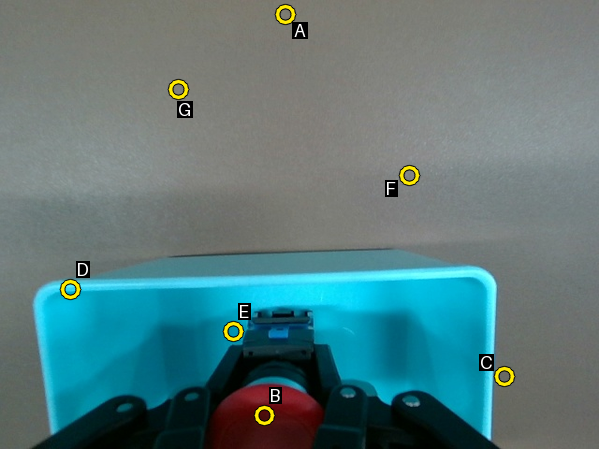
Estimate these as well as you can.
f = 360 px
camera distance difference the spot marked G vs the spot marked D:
59mm.
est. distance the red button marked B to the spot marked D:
71mm.
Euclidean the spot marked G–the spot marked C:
220mm.
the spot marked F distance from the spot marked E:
118mm.
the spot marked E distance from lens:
185mm.
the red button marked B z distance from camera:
106mm.
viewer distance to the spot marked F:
176mm.
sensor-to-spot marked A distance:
167mm.
